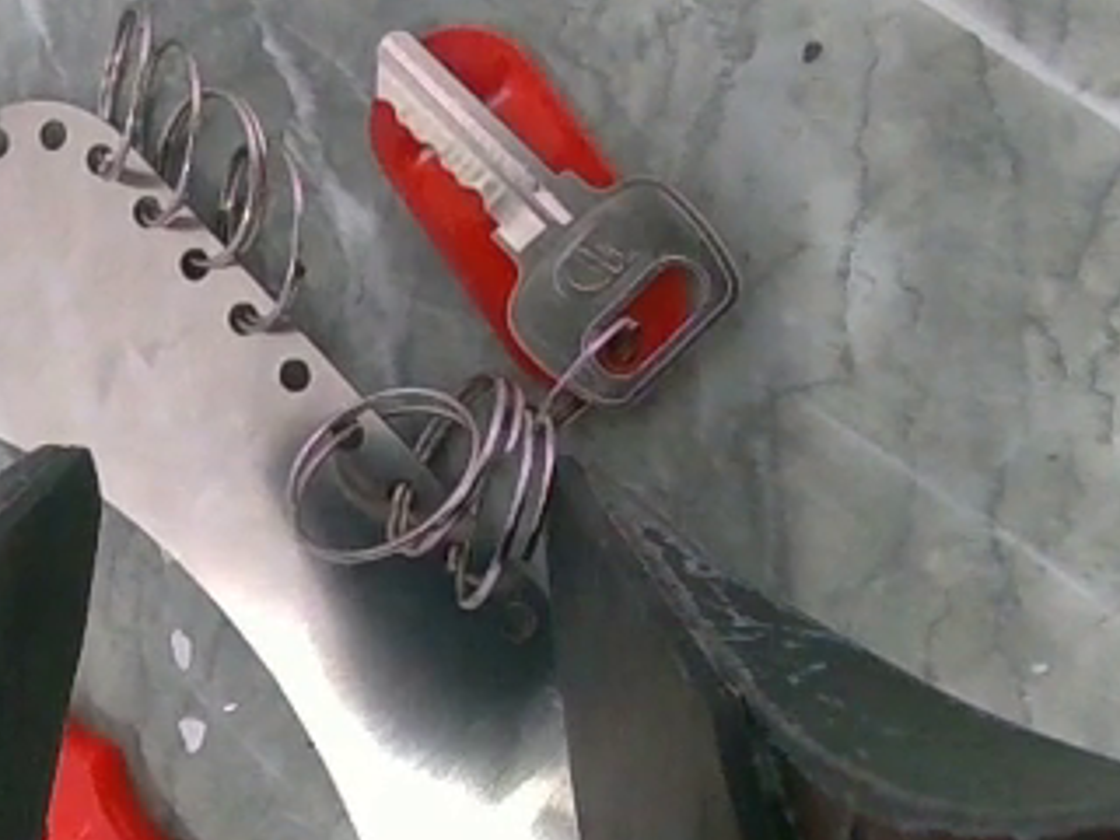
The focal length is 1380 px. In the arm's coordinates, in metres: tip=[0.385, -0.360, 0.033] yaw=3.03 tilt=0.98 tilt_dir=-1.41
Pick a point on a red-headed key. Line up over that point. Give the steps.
Red-headed key: at (568, 250)
Where the gripper would land: (430, 493)
Offset right in the picture ≈ 0.018 m
Offset up in the picture ≈ 0.027 m
Picture right, in the arm's axes = (cos(yaw), sin(yaw)) = (cos(3.03), sin(3.03)) = (-0.994, 0.111)
Picture up, in the arm's axes = (-sin(yaw), cos(yaw)) = (-0.111, -0.994)
Move = offset right * picture right + offset up * picture up = 0.018 * (-0.994, 0.111) + 0.027 * (-0.111, -0.994) = (-0.021, -0.025) m
Target = tip + move = (0.385, -0.360) + (-0.021, -0.025) = (0.364, -0.385) m
Distance to move = sqrt((-0.021)^2 + (-0.025)^2) = 0.033 m
Already lined up (within 0.02 m)? 0.033 >= 0.02, so no
